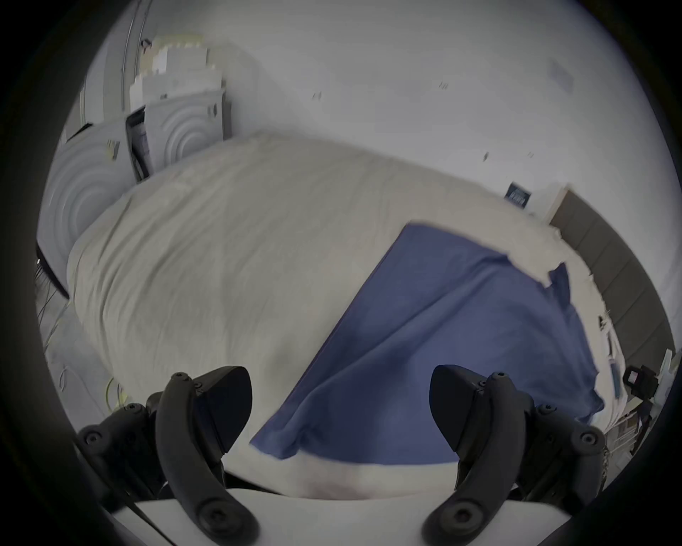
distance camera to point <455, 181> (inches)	31
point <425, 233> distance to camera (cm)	39
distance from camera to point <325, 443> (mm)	148
